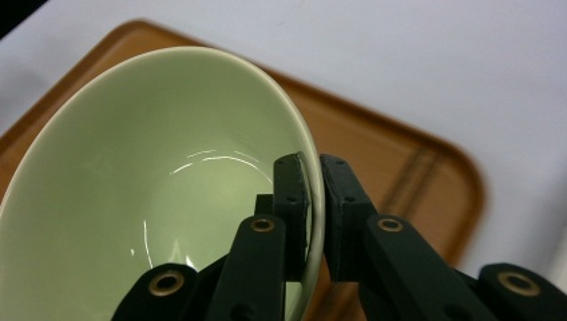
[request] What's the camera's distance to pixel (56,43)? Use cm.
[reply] 35.6 centimeters
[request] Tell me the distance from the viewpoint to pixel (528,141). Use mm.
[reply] 176 millimeters
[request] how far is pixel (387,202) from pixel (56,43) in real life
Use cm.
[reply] 42.3 centimeters
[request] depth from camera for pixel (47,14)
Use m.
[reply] 0.395 meters
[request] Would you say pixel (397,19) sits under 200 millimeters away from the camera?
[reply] no
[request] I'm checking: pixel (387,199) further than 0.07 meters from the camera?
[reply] yes
